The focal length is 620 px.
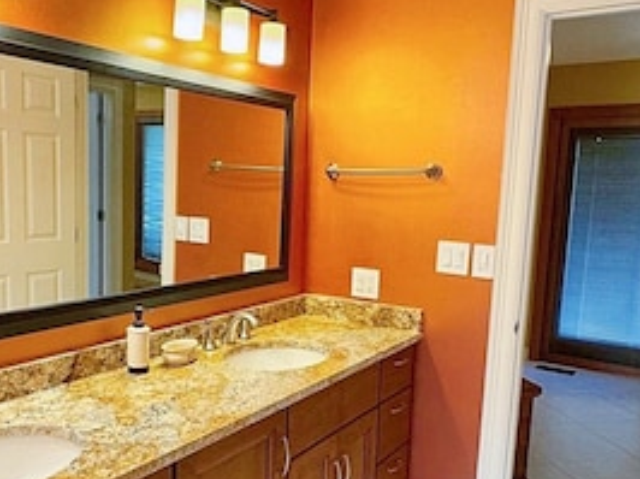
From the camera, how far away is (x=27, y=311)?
1654mm

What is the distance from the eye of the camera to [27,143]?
168 centimetres

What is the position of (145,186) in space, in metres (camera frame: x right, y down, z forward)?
(-0.59, -0.17, 2.06)

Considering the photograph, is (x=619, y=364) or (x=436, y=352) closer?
(x=436, y=352)

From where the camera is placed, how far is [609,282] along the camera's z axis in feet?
17.2

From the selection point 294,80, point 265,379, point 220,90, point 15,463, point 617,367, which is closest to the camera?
point 15,463

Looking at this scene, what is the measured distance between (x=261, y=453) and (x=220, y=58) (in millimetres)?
1411

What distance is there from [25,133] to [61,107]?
0.45 ft

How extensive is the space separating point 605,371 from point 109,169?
4585 millimetres

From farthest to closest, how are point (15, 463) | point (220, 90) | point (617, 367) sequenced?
point (617, 367) > point (220, 90) > point (15, 463)

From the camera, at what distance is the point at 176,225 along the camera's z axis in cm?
220

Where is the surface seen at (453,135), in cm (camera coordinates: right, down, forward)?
(51, -39, 251)

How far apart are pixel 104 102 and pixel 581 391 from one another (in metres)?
4.09

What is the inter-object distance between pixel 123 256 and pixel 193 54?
0.75 metres

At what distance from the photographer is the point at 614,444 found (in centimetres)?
367

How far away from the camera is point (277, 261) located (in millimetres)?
2688

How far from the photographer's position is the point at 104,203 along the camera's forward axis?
189 cm

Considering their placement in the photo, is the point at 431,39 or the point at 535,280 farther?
the point at 535,280

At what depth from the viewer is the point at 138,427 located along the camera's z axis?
4.73 ft

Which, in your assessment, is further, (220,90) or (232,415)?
(220,90)

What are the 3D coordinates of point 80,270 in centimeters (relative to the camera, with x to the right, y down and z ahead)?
(-72, 10, 181)

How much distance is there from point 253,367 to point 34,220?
3.09 feet

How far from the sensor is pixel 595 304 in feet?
17.4
